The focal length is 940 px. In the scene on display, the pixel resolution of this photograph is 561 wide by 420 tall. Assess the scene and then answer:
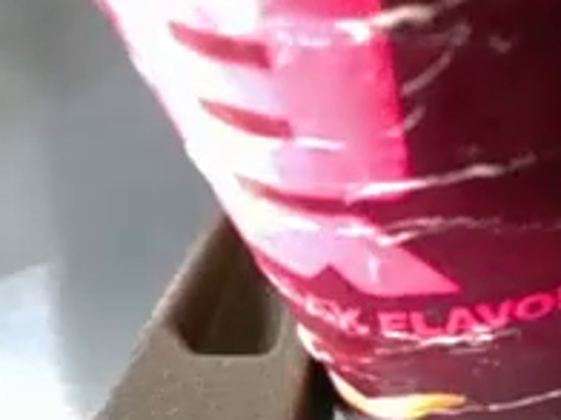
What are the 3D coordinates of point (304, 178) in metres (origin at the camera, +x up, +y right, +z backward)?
(0.002, 0.002, -0.059)

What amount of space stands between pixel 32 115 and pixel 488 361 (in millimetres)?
183

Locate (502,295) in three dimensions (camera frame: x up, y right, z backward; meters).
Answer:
(-0.006, 0.016, -0.067)

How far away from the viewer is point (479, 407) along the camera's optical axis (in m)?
0.082

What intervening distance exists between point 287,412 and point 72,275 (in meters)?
0.136

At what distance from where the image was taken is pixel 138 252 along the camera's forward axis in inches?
8.36

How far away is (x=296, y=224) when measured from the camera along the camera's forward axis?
0.065 m

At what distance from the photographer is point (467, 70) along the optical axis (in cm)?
4.9

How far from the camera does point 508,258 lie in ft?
0.208

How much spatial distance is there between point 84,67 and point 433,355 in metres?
0.185

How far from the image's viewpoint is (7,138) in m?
0.236

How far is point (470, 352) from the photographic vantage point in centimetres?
7.4

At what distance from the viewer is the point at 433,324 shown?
7.1cm

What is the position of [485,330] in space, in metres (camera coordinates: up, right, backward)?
(-0.009, 0.016, -0.071)

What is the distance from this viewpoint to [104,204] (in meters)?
0.221
